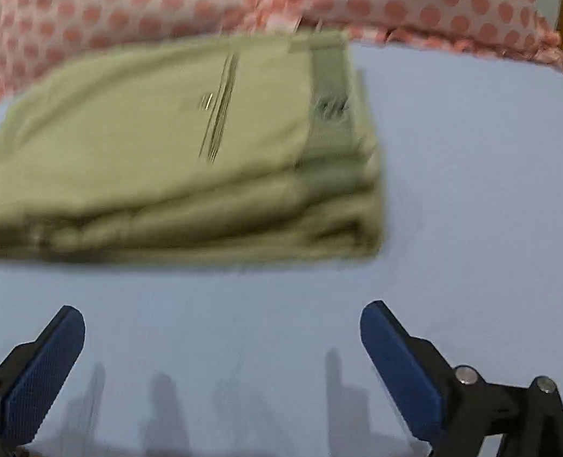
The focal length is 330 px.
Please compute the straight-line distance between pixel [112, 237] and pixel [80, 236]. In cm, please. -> 2.2cm
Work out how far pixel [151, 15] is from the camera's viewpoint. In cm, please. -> 31.4cm
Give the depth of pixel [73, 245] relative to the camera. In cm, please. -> 15.3cm
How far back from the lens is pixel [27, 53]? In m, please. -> 0.306m
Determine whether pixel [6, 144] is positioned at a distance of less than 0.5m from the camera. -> yes
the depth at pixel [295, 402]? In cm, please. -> 12.8cm
